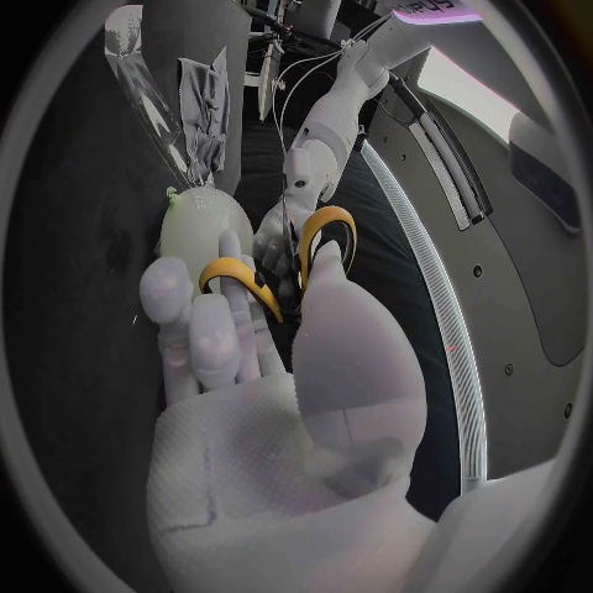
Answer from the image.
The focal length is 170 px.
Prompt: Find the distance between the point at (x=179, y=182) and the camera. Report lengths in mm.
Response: Approximately 243 millimeters

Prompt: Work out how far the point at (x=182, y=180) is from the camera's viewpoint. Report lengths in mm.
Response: Approximately 249 millimeters

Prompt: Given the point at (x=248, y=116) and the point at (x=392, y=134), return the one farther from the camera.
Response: The point at (x=248, y=116)

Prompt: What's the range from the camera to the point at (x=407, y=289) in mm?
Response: Approximately 1194 millimeters

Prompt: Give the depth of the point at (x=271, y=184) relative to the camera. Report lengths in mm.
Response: Approximately 1258 millimeters

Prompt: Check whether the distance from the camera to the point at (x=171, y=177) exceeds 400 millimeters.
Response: No

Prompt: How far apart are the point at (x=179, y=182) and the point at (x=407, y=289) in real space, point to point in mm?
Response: Approximately 1510 millimeters

